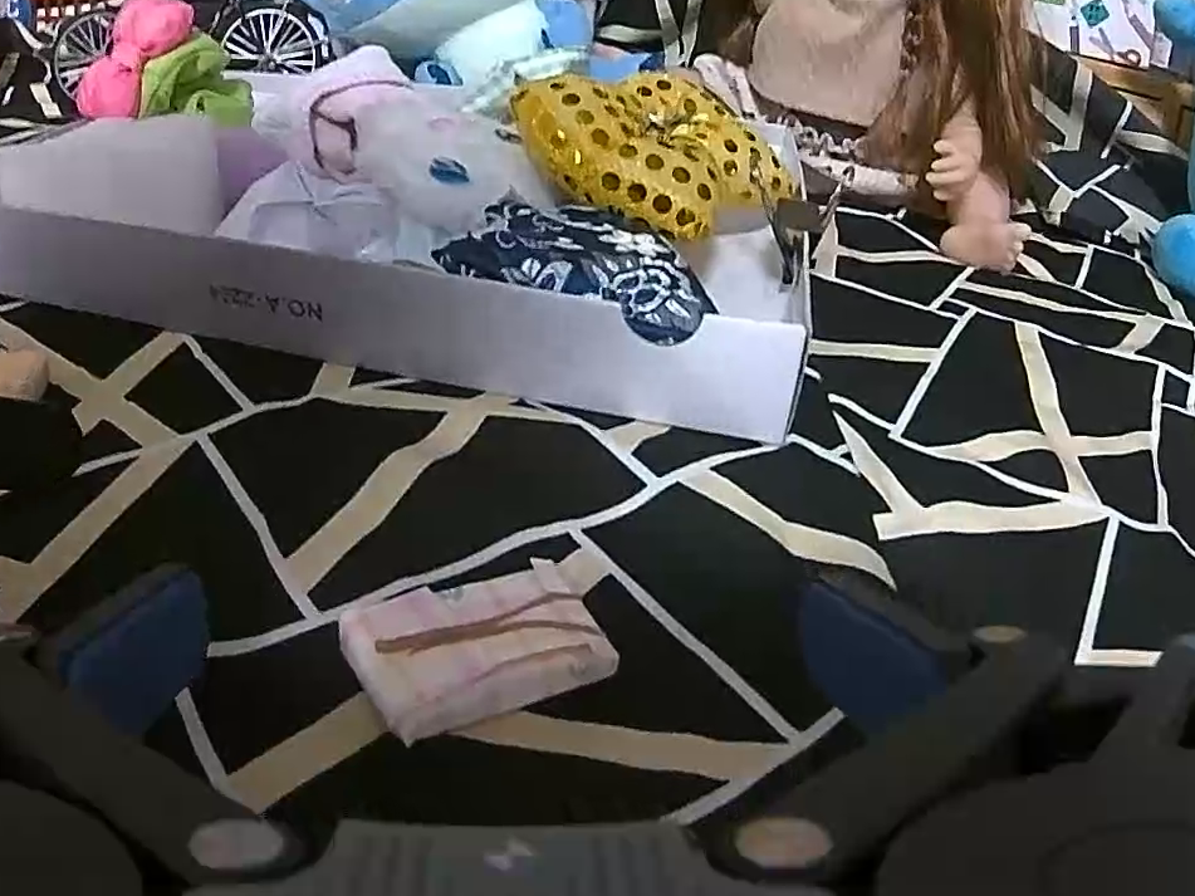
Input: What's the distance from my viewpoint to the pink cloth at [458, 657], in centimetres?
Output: 15.8 centimetres.
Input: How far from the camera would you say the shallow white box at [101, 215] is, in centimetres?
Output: 28.9 centimetres.
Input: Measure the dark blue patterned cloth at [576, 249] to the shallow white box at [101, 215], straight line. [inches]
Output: 6.2 inches.
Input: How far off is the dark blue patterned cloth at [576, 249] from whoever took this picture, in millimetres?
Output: 260 millimetres.
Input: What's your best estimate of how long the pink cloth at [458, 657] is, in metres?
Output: 0.043 metres.
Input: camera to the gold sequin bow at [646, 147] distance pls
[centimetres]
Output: 29.5 centimetres.
